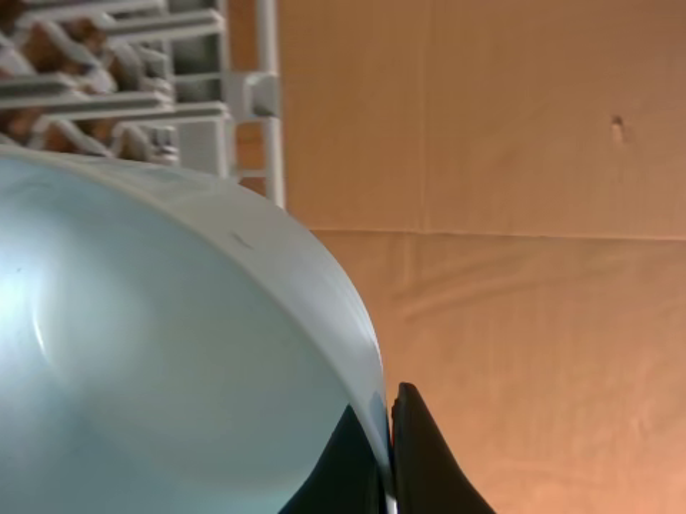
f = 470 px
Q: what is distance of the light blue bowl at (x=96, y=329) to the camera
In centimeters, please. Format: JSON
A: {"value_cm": 13.4}
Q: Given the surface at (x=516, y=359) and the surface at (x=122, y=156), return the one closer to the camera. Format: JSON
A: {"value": "surface at (x=122, y=156)"}
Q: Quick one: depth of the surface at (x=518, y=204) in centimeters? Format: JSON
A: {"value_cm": 48.9}
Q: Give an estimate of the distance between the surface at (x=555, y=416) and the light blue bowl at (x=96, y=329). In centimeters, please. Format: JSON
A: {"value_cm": 53.0}
